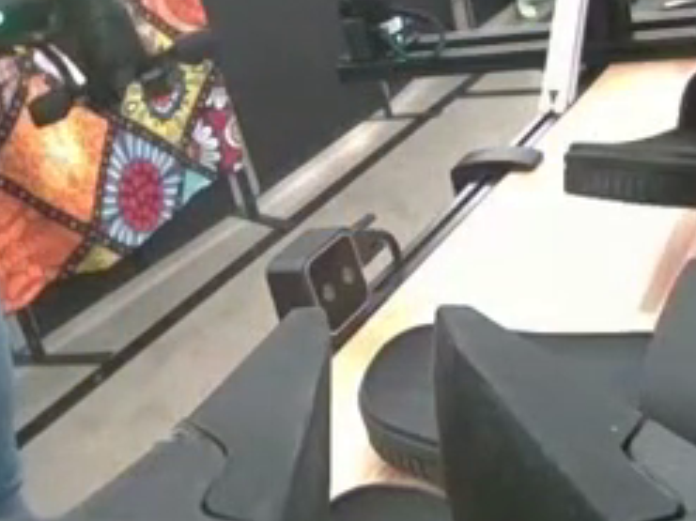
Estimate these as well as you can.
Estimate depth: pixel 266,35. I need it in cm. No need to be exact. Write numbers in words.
Three hundred six centimetres

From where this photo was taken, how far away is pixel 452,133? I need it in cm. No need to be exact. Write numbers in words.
Three hundred forty-five centimetres

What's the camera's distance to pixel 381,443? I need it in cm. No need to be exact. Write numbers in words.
Thirty-seven centimetres

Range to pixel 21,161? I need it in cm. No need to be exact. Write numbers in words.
Two hundred twenty-nine centimetres

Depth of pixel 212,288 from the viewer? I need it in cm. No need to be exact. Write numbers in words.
Two hundred sixty-seven centimetres

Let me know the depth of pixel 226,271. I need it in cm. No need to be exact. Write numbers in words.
Two hundred seventy-six centimetres

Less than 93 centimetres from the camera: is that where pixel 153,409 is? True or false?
False

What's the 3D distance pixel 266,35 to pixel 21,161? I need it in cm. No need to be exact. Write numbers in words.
One hundred eight centimetres

